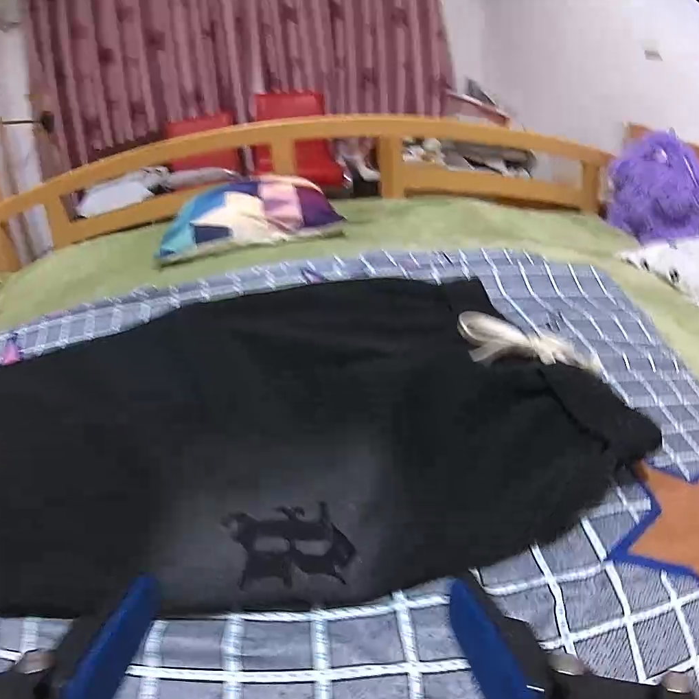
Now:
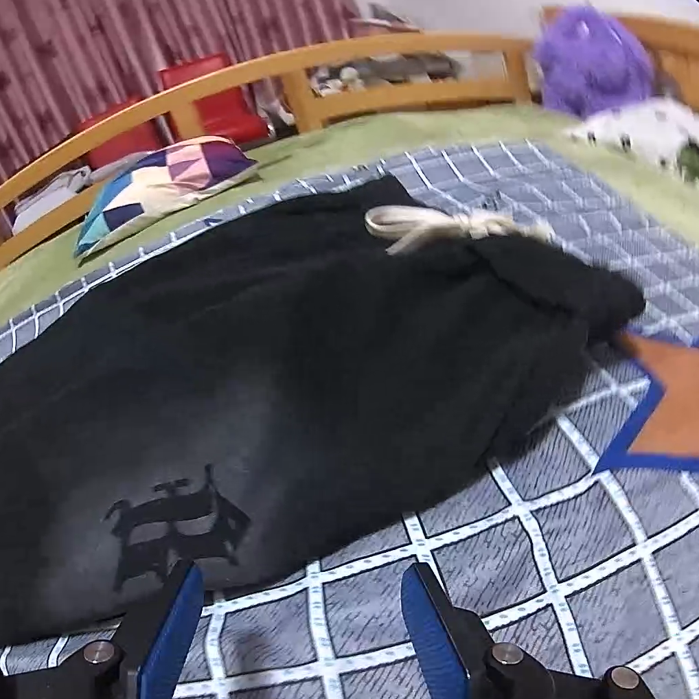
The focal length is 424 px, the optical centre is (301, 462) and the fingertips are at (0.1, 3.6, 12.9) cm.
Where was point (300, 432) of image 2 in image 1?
[398, 490]
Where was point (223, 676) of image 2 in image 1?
[326, 667]
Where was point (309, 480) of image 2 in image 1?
[403, 529]
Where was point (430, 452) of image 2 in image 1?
[493, 527]
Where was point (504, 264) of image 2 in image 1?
[563, 391]
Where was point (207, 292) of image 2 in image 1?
[313, 346]
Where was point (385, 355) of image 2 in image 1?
[468, 445]
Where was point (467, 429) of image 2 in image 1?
[521, 516]
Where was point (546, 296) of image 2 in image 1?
[590, 425]
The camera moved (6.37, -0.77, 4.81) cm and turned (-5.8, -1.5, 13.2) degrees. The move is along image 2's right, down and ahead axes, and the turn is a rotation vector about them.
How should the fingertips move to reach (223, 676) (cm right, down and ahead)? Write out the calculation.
In image 1: (326, 667)
Lens distortion: too large to triangulate
Depth ≈ 14.1 cm
Right of the camera ≈ -2.9 cm
Down from the camera ≈ 7.9 cm
Offset = (right, down, depth) - fingertips = (-2.9, 7.9, 14.1) - (0.1, 3.6, 12.9) = (-3.0, 4.3, 1.2) cm
Would closing now pinch that exact spot? no
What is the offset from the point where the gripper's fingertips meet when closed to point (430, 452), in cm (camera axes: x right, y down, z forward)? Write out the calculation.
In image 1: (493, 527)
Lens distortion: too large to triangulate
Depth ≈ 16.2 cm
Right of the camera ≈ 5.1 cm
Down from the camera ≈ -0.4 cm
Offset = (right, down, depth) - fingertips = (5.1, -0.4, 16.2) - (0.1, 3.6, 12.9) = (5.0, -4.0, 3.3) cm
Would closing now pinch that exact spot? no
